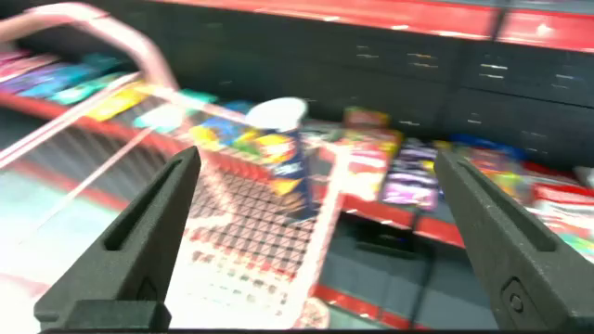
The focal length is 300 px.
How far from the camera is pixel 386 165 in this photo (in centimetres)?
73.1

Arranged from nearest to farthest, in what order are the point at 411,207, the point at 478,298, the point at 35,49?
the point at 411,207
the point at 478,298
the point at 35,49

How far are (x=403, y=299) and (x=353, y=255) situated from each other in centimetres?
20.3

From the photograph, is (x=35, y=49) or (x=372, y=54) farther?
(x=35, y=49)

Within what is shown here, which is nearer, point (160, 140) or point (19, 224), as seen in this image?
point (160, 140)

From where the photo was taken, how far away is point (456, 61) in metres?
0.705

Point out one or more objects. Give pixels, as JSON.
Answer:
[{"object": "cart", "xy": [241, 232]}]

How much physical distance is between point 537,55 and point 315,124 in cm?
55.0

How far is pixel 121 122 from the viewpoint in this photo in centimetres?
92.9

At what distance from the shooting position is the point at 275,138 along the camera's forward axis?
41.7 centimetres

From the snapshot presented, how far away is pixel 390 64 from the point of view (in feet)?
2.519

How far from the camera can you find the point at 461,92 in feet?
2.439

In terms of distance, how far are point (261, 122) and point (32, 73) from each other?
125.0cm

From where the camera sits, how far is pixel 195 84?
1.053 metres

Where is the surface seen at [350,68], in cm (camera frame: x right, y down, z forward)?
(14.3, -29.1, 81.2)

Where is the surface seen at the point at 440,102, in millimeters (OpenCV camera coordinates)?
(373, -189, 779)

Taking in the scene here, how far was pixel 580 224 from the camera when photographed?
23.65 inches

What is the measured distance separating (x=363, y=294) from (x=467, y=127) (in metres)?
0.585
